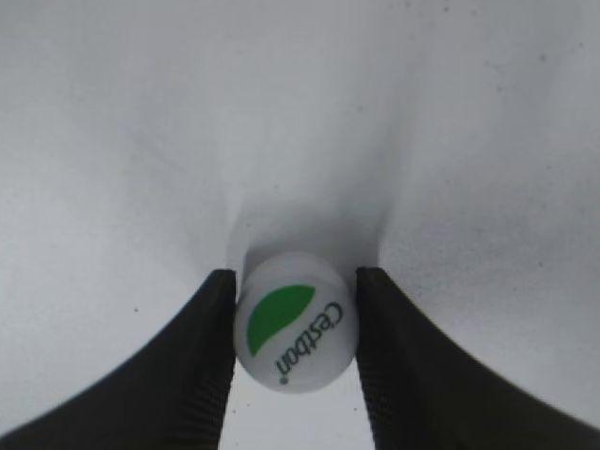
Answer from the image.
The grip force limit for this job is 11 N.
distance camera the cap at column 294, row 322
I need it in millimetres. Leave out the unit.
106
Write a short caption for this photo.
Gripper fingers around a white Cestbon cap
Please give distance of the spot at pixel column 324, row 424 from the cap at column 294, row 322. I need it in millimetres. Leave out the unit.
43
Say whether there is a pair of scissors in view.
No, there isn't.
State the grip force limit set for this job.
The grip force limit is 11 N.
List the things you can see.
Round white cap with green markings, two dark gripper fingers, pale surface
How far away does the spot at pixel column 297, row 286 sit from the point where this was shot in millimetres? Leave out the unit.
105
